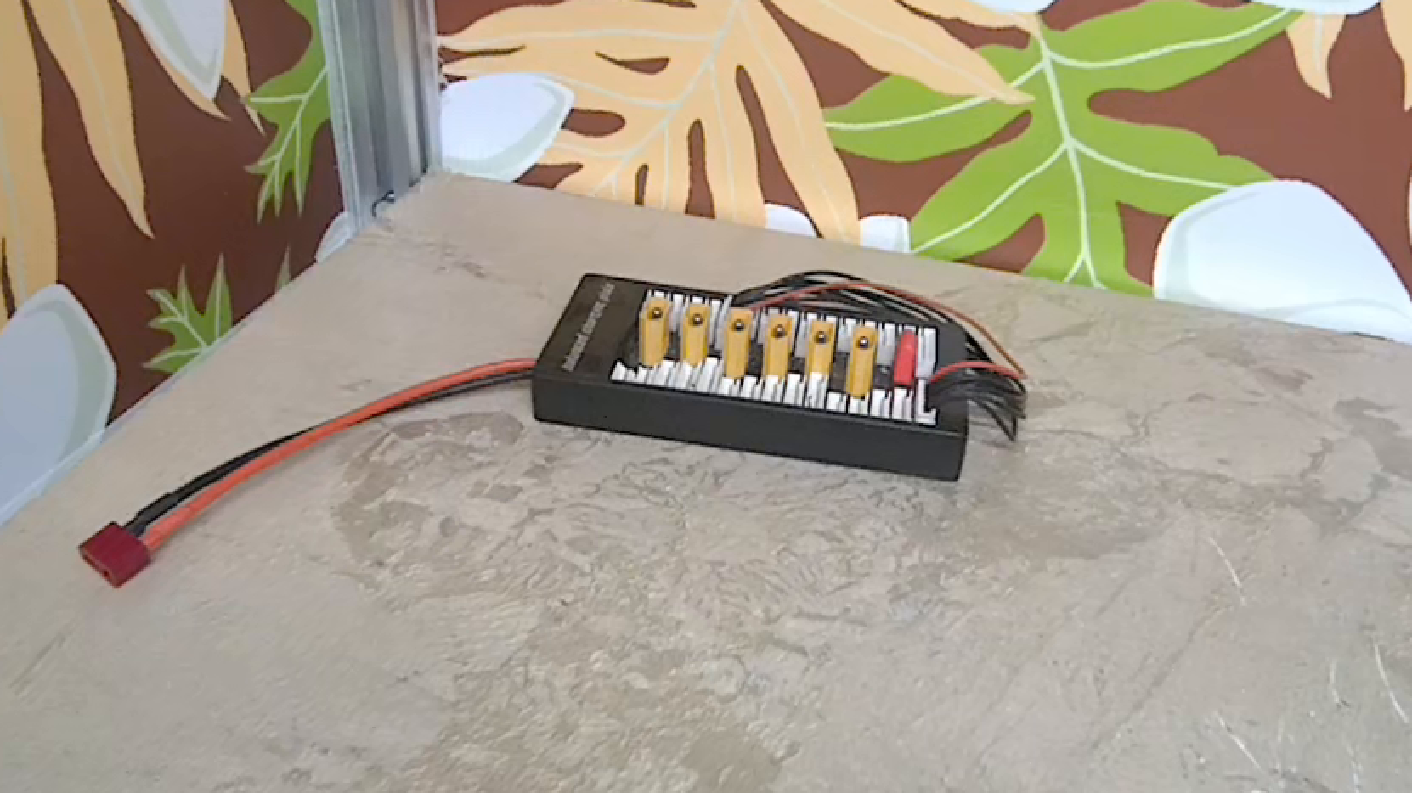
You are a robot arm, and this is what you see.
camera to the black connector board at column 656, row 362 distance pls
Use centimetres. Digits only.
37.6

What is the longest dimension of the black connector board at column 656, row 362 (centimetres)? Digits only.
13.6

